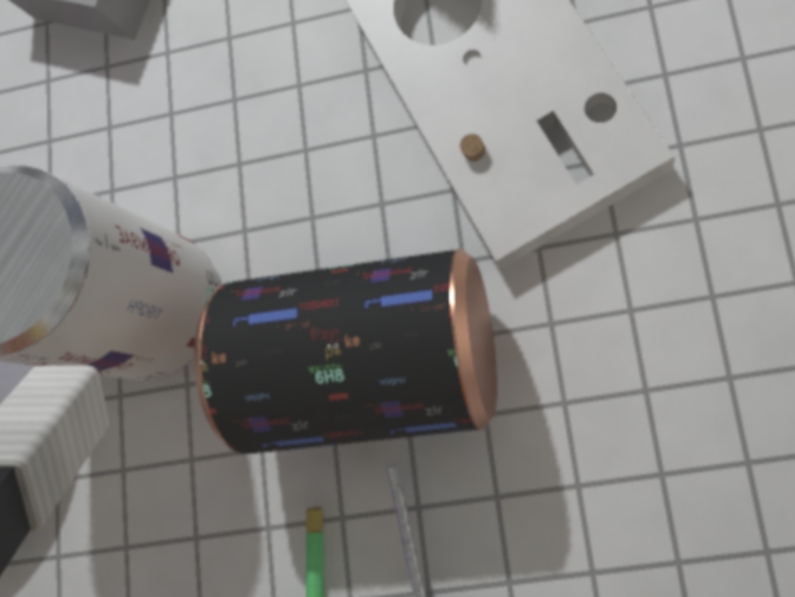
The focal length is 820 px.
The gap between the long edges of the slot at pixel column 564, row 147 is 0.9 cm.
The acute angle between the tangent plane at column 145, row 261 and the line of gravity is 0 deg.
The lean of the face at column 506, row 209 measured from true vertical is 90 deg.
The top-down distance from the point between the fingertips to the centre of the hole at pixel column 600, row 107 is 14.2 cm.
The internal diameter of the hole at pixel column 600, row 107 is 1.5 cm.
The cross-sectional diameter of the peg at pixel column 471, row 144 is 1.1 cm.
